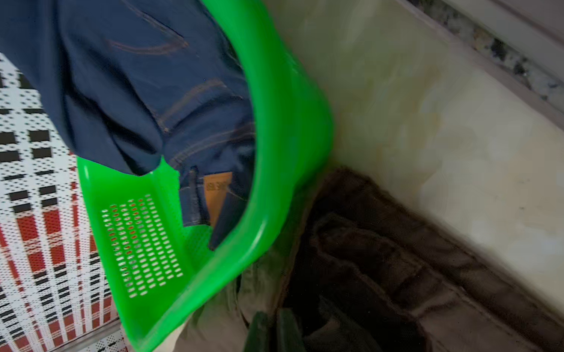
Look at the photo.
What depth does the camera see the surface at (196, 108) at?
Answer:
Approximately 22.7 cm.
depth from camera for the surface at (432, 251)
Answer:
13.8 cm, roughly.
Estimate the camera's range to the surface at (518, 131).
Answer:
11.7 cm or so.
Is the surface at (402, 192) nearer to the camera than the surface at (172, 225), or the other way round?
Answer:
The closer one is the surface at (402, 192).
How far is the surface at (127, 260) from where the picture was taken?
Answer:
I'd estimate 33.3 cm.
